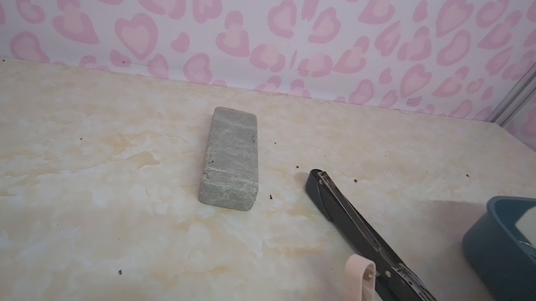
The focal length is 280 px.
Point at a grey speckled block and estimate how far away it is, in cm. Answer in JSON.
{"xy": [229, 179], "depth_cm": 30.9}
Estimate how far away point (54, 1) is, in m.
0.45
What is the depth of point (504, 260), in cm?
29.6
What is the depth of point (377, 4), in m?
0.52
